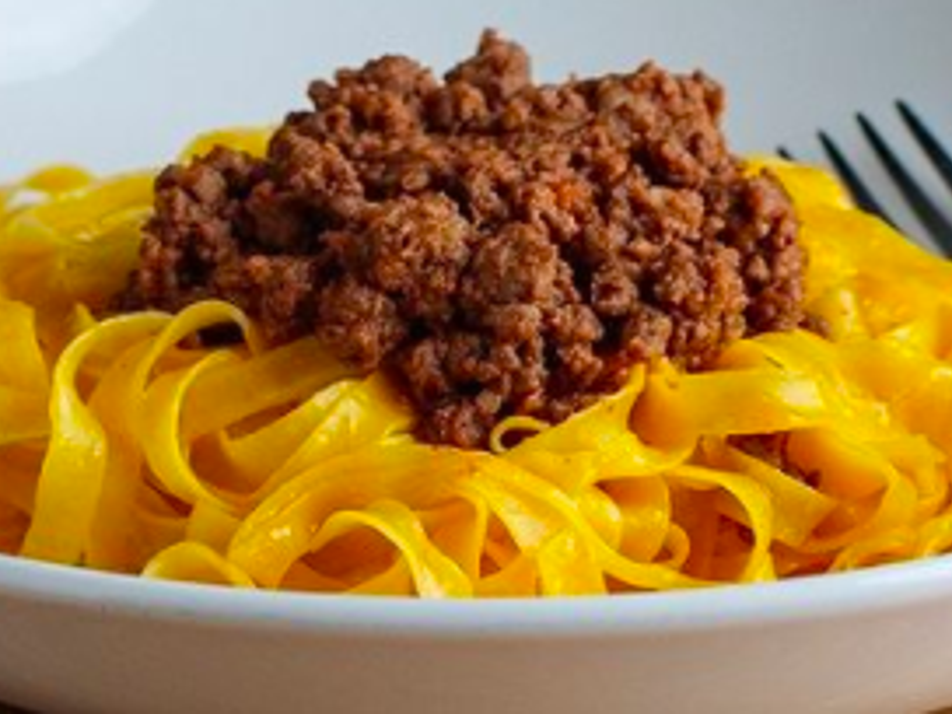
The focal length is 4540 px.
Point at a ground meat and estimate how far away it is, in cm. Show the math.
Position in the image: (484, 236)
Opposite edges: (148, 229), (792, 236)
Apparent span = sqrt((792 - 148)**2 + (236 - 229)**2) = 644 px
Actual span ~ 8.7 cm
Depth = focal length * actual span / apparent span = 4540 * 8.7 / 644 = 61.3 cm
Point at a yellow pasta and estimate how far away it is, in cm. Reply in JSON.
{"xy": [418, 512], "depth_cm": 59.0}
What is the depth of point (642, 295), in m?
0.612
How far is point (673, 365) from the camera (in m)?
0.615
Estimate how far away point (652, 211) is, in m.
0.615
